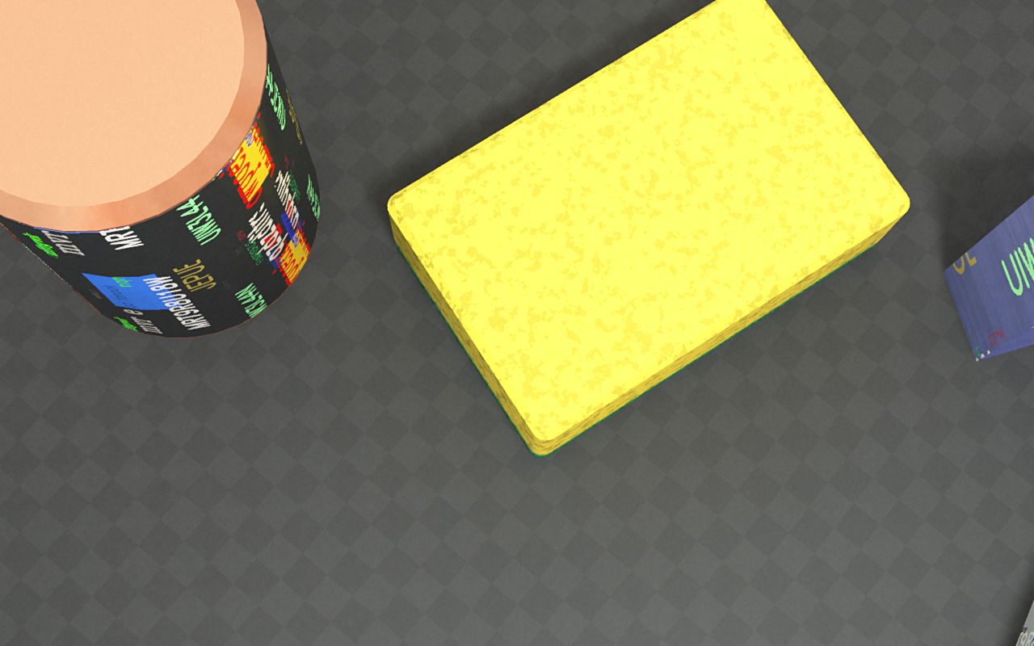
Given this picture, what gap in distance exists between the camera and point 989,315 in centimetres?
38.7

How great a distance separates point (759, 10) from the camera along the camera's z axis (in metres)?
0.388

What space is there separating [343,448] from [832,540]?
0.133 meters

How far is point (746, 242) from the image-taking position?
0.374 m

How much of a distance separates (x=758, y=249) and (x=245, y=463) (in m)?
0.147

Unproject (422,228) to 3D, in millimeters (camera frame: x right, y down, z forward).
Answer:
(-24, -24, 373)

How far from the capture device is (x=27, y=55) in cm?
30.3

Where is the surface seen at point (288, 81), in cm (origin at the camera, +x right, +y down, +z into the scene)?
(-6.5, -6.9, 41.9)

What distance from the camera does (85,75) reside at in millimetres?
302

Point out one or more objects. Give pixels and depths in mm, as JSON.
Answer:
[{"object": "sponge", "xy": [643, 219], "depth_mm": 374}]

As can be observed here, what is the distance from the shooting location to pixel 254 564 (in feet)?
1.277

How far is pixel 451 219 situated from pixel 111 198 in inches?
3.97

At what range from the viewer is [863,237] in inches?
14.82

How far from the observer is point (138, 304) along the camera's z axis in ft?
1.179

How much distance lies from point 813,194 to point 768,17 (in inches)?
1.95

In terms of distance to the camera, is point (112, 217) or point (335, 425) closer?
point (112, 217)

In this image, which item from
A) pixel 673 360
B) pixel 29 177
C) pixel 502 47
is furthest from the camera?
pixel 502 47

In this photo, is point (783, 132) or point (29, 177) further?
point (783, 132)
